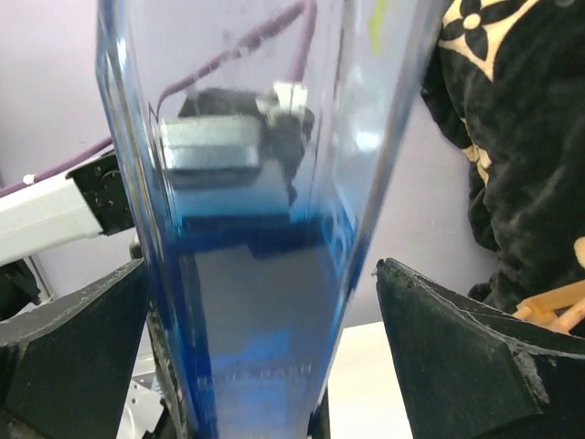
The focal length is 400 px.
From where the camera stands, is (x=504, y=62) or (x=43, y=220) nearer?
(x=43, y=220)

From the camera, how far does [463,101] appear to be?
1.968 feet

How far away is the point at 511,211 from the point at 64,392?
61.4cm

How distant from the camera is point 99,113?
59.6 cm

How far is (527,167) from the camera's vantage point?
0.527m

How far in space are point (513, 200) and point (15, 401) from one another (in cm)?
61.7

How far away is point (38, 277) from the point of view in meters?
0.676

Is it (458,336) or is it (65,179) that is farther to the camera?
(65,179)

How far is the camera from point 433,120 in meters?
0.671

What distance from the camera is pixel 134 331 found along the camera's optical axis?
0.127 meters

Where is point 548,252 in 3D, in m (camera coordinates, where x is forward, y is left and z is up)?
(0.541, -0.337, -0.044)

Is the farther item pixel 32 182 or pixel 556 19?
pixel 556 19

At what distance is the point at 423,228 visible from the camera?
2.456 ft

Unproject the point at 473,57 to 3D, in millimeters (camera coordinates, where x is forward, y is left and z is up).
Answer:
(540, -241, 216)

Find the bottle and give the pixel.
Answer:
(247, 229)

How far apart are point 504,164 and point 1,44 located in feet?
2.410

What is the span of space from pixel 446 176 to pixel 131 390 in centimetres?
59.7

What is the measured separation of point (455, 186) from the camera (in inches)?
28.47
